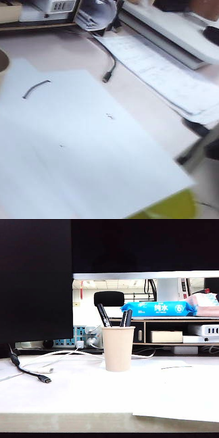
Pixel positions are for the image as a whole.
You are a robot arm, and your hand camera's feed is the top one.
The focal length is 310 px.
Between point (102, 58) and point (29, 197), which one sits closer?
point (29, 197)

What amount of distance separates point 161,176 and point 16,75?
0.940ft

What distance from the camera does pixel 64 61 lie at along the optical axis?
24.13 inches

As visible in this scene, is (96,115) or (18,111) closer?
(18,111)

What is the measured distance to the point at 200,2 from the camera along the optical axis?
3.078 feet

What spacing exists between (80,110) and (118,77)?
0.17 metres

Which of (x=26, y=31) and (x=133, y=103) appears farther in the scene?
(x=26, y=31)

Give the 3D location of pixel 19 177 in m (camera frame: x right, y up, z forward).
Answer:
(-0.106, -0.081, 0.350)

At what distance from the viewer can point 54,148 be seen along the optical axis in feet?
1.36

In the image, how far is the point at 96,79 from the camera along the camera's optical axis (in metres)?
0.60

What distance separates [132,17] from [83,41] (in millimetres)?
221

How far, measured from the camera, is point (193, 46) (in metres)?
0.79

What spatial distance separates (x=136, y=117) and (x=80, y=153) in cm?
16.2

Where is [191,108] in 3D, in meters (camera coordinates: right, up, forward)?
(0.165, 0.001, 0.654)

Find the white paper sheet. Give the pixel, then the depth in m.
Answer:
(77, 142), 0.440 m

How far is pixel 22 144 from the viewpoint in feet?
1.29

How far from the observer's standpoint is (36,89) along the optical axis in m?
0.50

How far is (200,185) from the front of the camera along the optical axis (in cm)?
162.1
